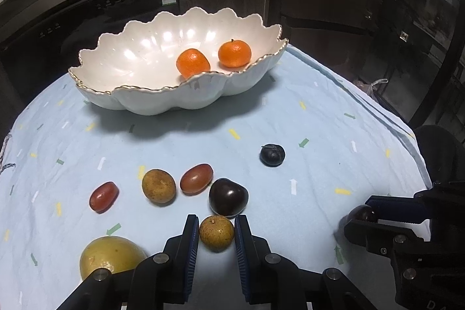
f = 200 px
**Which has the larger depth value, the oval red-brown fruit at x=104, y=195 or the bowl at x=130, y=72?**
bowl

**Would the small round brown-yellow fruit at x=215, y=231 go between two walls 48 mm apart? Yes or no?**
yes

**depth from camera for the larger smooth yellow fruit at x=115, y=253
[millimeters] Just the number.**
98

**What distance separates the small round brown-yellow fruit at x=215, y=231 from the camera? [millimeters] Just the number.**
118

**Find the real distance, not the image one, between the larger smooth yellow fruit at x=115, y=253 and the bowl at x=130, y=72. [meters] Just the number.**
0.270

